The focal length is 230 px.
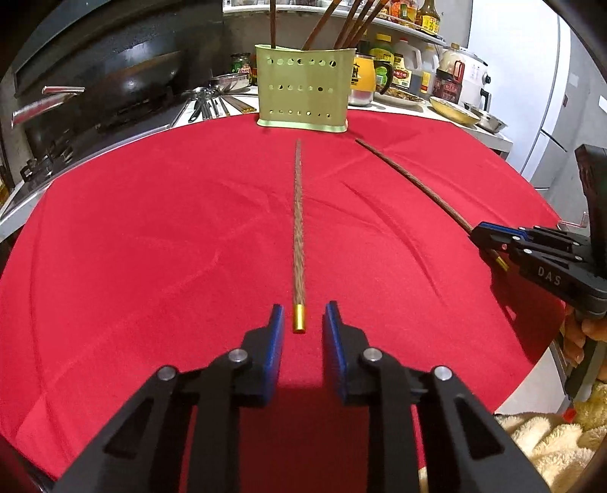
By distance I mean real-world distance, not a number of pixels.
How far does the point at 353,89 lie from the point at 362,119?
11.8cm

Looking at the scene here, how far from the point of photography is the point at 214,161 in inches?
9.59

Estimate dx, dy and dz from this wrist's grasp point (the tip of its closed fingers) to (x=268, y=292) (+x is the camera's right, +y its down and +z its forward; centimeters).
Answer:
(-2.1, -1.2, 1.1)

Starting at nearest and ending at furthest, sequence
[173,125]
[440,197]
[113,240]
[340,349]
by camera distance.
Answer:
[340,349], [113,240], [440,197], [173,125]

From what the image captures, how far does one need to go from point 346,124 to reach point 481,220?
0.24 m

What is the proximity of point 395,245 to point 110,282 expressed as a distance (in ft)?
0.74

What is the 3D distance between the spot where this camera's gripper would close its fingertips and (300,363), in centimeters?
2.7

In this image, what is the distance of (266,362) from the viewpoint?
77mm

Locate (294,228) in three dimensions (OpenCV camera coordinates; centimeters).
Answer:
(-0.7, -2.0, 17.7)

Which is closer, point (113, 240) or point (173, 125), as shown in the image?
point (113, 240)

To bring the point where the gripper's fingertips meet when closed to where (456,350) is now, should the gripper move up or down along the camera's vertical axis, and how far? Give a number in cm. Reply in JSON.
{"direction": "down", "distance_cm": 2.6}

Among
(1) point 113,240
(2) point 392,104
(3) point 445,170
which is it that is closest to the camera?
(1) point 113,240

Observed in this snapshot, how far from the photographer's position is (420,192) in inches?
8.76

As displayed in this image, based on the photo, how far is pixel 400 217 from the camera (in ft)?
0.63

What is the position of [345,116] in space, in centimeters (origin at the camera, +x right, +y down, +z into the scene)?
(6.3, -20.6, 30.0)

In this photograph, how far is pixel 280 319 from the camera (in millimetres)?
105

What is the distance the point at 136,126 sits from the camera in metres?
0.36

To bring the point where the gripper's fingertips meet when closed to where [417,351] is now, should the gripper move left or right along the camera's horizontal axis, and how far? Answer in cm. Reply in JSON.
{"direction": "right", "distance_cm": 6.9}

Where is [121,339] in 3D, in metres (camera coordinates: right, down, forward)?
(-0.117, 0.055, 0.111)

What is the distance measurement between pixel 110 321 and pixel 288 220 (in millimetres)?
158

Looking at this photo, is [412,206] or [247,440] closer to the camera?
[247,440]

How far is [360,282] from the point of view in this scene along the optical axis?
5.87 inches

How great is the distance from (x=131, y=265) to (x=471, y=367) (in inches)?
10.02

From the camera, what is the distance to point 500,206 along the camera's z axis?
0.754 ft

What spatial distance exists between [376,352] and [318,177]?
18.8 cm

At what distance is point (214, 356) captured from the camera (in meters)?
0.11
